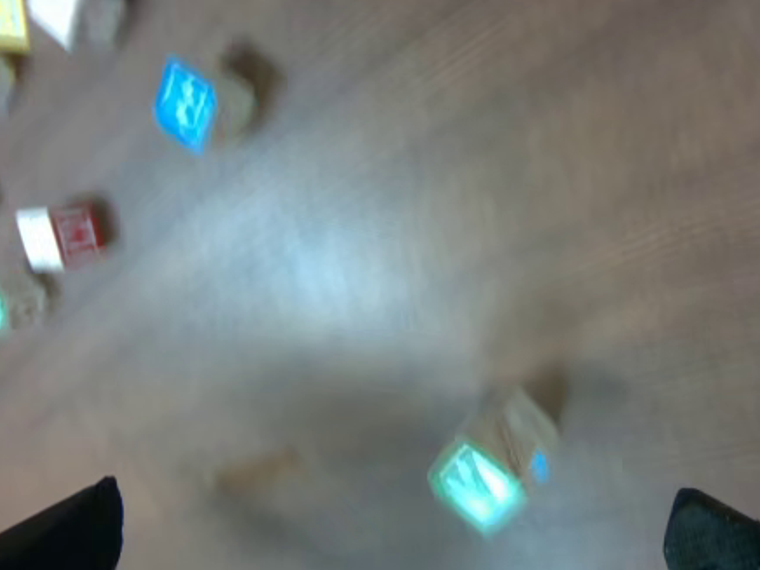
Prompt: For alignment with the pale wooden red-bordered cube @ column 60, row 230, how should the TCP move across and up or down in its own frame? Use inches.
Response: left 7.9 in, down 1.0 in

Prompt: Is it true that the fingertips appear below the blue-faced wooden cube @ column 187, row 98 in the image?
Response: yes

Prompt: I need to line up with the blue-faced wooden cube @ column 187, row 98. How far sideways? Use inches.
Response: left 3.8 in

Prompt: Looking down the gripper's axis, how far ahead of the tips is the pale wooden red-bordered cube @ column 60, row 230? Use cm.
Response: 24.9 cm

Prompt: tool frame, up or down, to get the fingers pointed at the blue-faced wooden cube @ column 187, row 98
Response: up

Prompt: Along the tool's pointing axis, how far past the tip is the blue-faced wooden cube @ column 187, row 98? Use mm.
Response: 202 mm

